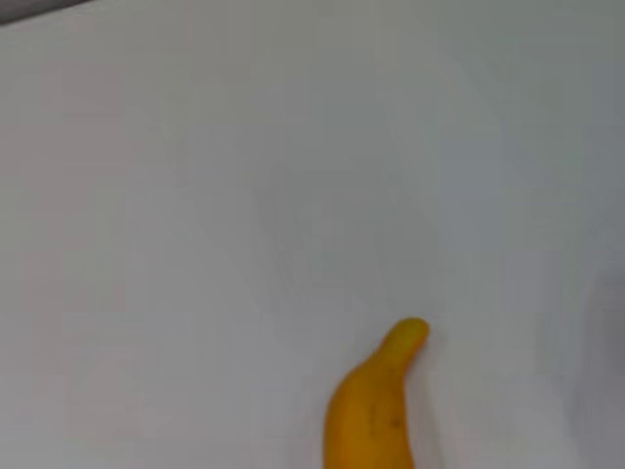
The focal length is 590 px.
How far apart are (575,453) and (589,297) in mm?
71

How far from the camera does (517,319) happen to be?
10.64 inches

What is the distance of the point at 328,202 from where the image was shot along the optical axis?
0.32m

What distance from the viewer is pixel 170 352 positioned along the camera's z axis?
286mm

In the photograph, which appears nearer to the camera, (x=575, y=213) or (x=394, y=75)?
(x=575, y=213)

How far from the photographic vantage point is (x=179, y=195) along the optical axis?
0.34 m

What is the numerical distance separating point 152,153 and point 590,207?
245mm

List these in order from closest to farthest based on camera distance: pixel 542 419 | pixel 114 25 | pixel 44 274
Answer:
pixel 542 419 < pixel 44 274 < pixel 114 25

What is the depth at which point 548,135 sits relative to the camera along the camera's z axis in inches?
12.84

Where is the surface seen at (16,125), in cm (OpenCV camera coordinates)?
(-18.9, -7.3, 39.3)

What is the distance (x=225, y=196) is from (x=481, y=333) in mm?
156

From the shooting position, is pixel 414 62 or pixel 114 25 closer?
pixel 414 62

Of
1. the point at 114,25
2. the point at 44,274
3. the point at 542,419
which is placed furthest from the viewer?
the point at 114,25

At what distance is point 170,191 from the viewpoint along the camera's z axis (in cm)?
34.4

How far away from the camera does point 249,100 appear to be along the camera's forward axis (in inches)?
14.76

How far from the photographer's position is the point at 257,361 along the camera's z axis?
0.28m

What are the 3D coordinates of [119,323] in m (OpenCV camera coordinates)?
(-0.093, 0.043, 0.299)

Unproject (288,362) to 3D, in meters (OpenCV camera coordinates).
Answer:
(-0.008, 0.058, 0.274)

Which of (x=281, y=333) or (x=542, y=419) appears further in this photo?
(x=281, y=333)

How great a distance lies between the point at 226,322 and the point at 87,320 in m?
0.07

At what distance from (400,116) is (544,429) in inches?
7.36

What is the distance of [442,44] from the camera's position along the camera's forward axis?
0.38 m

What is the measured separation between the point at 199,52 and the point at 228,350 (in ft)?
0.72
